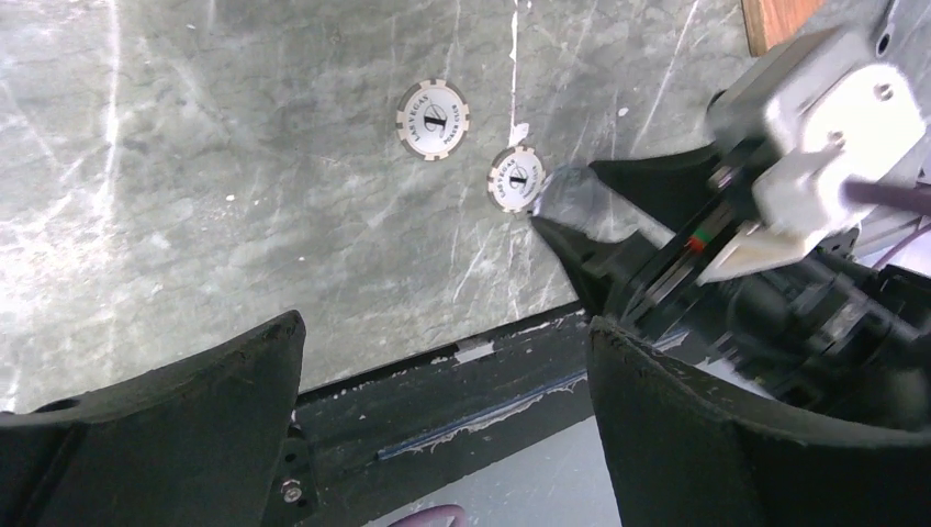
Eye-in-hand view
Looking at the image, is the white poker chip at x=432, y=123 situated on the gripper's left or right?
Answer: left
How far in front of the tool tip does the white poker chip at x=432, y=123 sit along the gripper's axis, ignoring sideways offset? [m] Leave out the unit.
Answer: 0.126
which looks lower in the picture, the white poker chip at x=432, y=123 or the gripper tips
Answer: the gripper tips
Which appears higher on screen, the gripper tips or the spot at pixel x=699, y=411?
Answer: the gripper tips
